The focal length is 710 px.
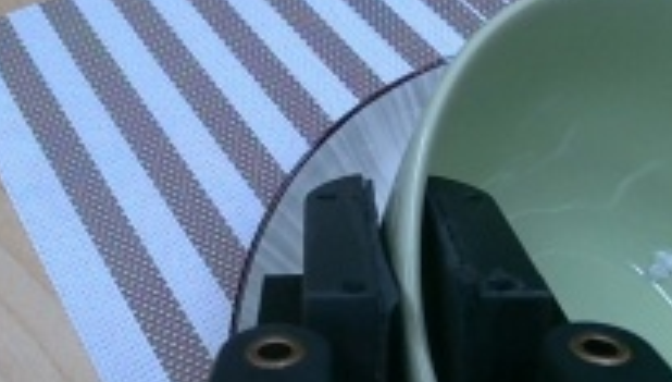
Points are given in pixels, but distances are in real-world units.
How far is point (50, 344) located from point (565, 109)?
0.461ft

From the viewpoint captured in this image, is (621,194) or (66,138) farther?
(66,138)

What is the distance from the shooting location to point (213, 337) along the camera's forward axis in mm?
183

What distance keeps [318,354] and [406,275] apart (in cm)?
2.1

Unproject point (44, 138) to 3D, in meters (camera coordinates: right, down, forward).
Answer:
(-0.091, -0.016, 0.219)

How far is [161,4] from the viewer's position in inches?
9.97

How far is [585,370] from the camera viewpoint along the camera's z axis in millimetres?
65

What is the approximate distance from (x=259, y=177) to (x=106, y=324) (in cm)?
6.0

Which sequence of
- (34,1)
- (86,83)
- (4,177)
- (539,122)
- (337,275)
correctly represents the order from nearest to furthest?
(337,275), (539,122), (4,177), (86,83), (34,1)

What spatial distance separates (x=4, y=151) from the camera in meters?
0.216

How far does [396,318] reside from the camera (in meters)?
0.081

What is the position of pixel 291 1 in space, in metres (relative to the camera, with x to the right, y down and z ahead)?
(-0.016, -0.068, 0.255)

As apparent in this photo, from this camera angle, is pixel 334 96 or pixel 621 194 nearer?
pixel 621 194

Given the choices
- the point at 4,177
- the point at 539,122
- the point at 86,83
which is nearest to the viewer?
the point at 539,122

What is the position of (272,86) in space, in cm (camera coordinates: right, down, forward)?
(-2.1, -3.4, 23.1)

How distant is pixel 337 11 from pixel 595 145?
116mm

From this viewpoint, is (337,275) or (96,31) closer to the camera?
(337,275)

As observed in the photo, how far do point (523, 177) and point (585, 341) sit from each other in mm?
104

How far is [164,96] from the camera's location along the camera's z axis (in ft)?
0.751

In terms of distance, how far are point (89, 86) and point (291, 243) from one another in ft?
0.346

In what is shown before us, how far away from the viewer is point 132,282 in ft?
0.628

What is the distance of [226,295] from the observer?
189mm

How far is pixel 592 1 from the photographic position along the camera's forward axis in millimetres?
141
